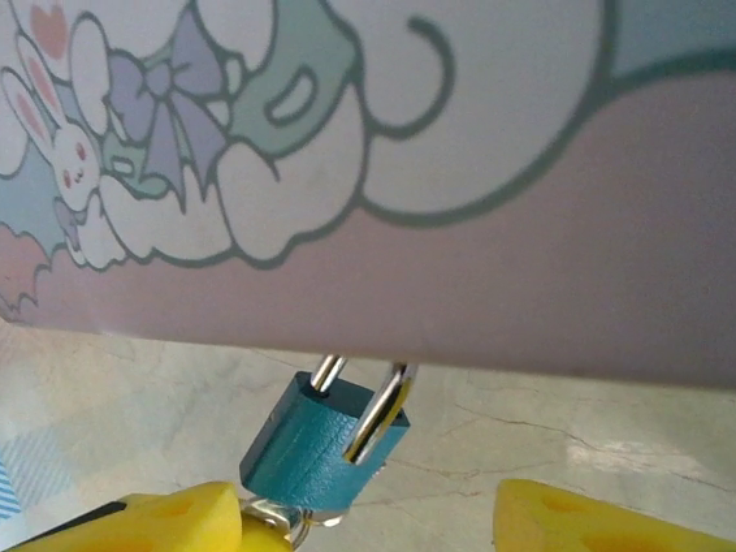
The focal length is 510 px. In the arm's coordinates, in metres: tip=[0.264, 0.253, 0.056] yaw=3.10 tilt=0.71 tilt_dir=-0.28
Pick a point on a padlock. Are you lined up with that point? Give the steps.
Padlock: pixel (317, 455)
Spot straight below the gripper: (484, 411)
Offset right in the picture ~ -0.007 m
Offset up in the picture ~ 0.011 m (measured in the arm's xy plane; from this camera angle, the point appears below the landing spot)
Picture right, in the arm's axes = (cos(yaw), sin(yaw)) = (cos(3.10), sin(3.10)) = (-0.999, 0.042)
Picture up, in the arm's axes = (-sin(yaw), cos(yaw)) = (-0.042, -0.999)
Move = offset right * picture right + offset up * picture up = -0.007 * (-0.999, 0.042) + 0.011 * (-0.042, -0.999) = (0.007, -0.011) m
New position = tip + move = (0.264, 0.253) + (0.007, -0.011) = (0.271, 0.242) m
Length of the move = sqrt(0.007**2 + (-0.011)**2) = 0.013 m
Lined up (within 0.02 m)? 0.013 < 0.02, so yes
